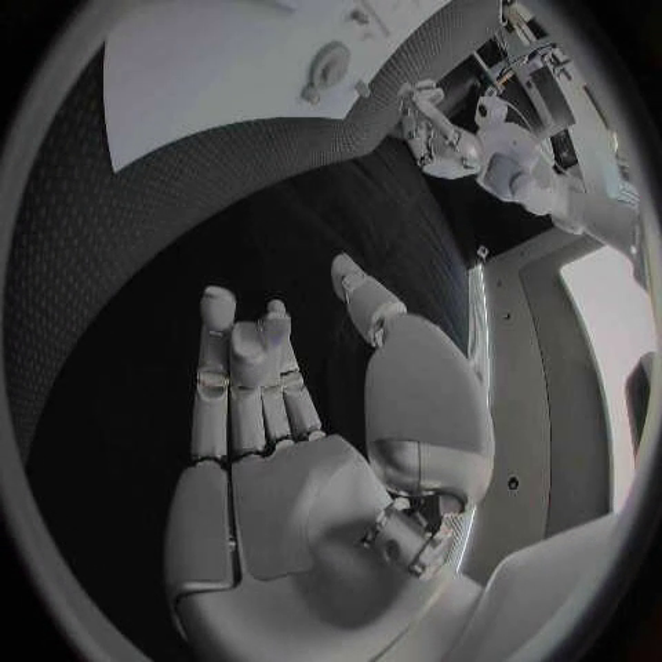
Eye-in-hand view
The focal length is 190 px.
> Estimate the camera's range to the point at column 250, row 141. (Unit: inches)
Roughly 7.5 in from the viewpoint.
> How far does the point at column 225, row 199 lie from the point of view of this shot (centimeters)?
25.3 cm, roughly.
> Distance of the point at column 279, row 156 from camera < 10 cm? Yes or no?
no
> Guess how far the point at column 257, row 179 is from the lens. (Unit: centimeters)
Roughly 28.3 cm.
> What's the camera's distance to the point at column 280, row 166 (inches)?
It's roughly 12.0 in from the lens.
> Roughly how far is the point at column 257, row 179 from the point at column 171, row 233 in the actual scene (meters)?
Approximately 0.168 m.
